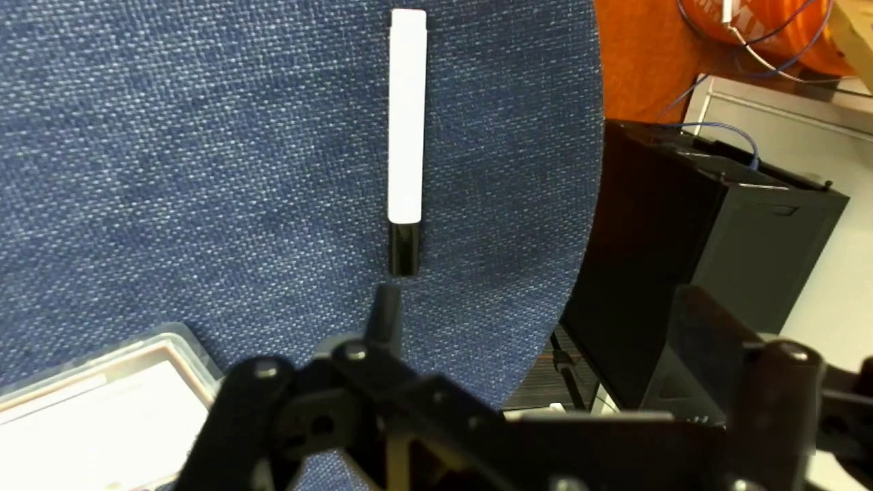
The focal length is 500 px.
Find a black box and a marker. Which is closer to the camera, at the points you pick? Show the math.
Black box: pixel (758, 246), depth ≈ 73.2 cm
Marker: pixel (408, 116), depth ≈ 25.2 cm
Comparison: 25.2 < 73.2
Answer: marker
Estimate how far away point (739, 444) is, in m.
0.078
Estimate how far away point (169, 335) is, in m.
0.273
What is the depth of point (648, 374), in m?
0.814
